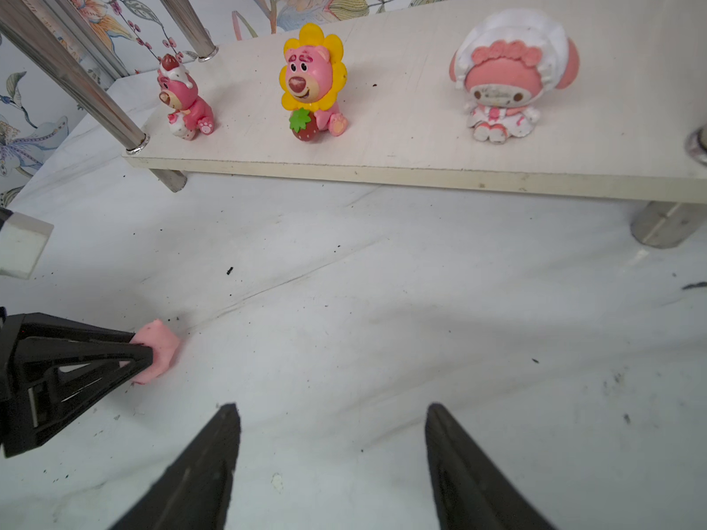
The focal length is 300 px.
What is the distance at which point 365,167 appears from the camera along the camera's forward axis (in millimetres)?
207

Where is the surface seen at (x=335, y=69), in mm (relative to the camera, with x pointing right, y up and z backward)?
(-13, 127, -198)

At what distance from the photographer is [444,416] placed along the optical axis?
3.45 inches

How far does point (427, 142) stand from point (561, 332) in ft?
0.46

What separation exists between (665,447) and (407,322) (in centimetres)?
13.5

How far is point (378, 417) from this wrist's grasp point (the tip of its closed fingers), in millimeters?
113

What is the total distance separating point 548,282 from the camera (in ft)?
0.69

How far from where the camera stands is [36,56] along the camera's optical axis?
22.5cm

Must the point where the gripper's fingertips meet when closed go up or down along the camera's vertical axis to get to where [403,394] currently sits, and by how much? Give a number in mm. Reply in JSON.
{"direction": "down", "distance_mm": 32}

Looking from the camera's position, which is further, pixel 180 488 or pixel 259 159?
pixel 259 159

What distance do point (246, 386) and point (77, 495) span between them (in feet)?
0.50

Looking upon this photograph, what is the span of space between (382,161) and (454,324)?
116mm

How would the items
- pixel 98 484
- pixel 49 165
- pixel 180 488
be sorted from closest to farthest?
pixel 180 488 → pixel 98 484 → pixel 49 165

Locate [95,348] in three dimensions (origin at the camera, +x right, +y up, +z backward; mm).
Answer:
(-183, -55, -198)

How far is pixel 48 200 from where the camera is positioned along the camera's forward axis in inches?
17.57

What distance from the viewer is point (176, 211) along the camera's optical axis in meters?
0.34

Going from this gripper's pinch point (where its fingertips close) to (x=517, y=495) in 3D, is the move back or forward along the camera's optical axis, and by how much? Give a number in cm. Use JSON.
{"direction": "back", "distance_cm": 3.1}

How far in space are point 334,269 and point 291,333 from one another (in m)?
0.06

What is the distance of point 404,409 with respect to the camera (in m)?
0.20

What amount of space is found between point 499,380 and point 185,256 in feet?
0.99

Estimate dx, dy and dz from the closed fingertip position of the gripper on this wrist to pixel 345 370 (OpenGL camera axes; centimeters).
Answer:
(0.2, -2.4, -11.8)

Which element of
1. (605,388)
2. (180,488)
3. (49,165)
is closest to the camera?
(180,488)

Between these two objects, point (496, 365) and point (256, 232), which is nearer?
point (496, 365)

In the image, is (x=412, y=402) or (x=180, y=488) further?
(x=412, y=402)

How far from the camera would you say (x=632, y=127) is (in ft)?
0.55

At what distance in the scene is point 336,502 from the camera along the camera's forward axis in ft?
0.60

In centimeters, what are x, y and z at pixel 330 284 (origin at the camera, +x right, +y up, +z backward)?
(-2.1, -1.5, -24.8)
